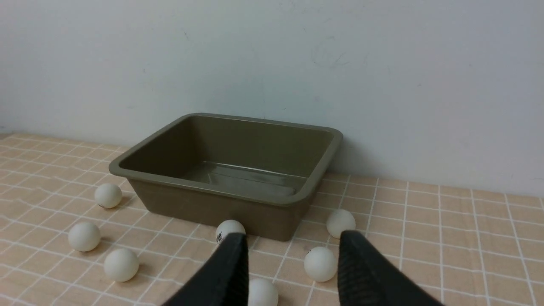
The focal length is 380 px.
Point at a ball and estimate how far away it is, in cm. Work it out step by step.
Location: (320, 260)
Edges: (312, 249), (328, 279)
Apparent size = √((328 - 312)² + (279 - 249)²) = 34 px
Actual size ≈ 4.0 cm
Distance from the camera = focal length · actual size / apparent size = 380 · 4.0 / 34 = 44.7 cm
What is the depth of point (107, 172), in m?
0.72
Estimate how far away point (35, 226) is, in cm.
59.0
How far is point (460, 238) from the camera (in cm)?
52.9
